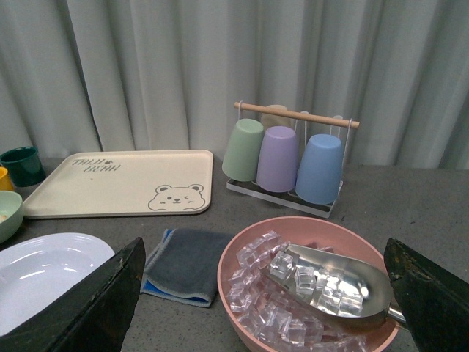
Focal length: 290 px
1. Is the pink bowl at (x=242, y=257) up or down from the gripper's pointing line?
down
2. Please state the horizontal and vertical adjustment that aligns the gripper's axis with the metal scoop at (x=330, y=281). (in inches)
4.0 right; 7.8 down
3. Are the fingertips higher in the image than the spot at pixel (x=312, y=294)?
yes
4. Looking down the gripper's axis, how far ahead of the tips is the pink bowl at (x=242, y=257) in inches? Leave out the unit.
8.0
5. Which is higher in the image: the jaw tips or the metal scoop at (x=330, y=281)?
the jaw tips
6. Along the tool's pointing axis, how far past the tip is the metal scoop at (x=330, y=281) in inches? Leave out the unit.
6.1
